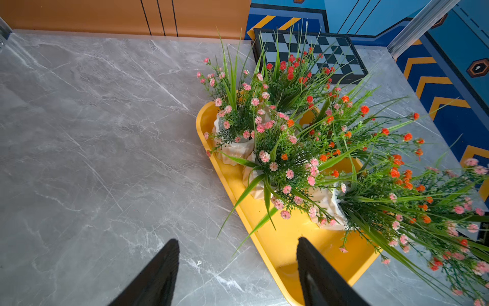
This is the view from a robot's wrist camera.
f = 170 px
Moving straight along its axis, the tool tip reaches the level of the shallow yellow plastic storage box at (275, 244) after 0.15 m.
Laterally, the shallow yellow plastic storage box lies away from the gripper tips by 0.07 m right.
